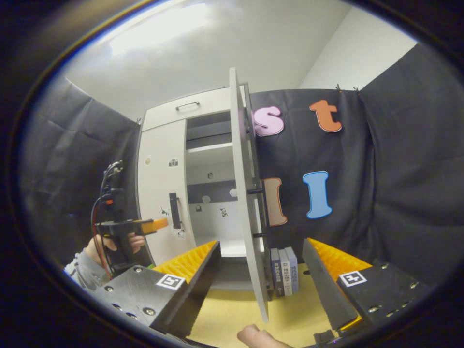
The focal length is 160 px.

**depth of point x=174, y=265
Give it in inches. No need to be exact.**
4 inches

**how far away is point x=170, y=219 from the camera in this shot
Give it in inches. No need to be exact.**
21 inches

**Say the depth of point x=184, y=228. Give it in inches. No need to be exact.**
21 inches

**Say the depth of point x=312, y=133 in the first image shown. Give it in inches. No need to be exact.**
32 inches

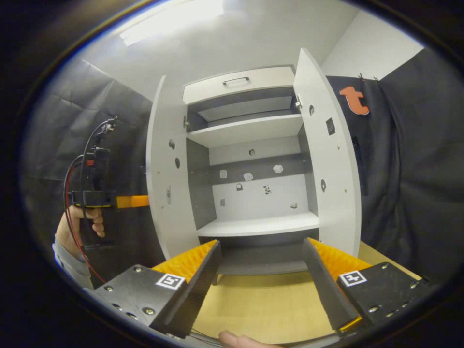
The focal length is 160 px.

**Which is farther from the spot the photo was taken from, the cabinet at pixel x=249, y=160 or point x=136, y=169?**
point x=136, y=169

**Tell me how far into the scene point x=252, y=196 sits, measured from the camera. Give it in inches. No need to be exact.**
32 inches

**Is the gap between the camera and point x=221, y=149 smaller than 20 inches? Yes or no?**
no

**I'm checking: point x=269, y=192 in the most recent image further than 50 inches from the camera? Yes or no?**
no

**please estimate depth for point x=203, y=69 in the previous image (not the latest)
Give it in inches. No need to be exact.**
69 inches

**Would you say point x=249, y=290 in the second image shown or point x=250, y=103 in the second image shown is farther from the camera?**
point x=250, y=103 in the second image shown

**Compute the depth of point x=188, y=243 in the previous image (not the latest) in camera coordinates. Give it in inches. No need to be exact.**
20 inches

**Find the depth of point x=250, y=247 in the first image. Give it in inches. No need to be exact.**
9 inches

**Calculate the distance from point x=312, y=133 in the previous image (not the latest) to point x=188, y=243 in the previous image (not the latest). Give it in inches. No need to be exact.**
37 inches

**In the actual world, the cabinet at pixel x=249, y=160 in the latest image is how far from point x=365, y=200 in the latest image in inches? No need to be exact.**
31 inches

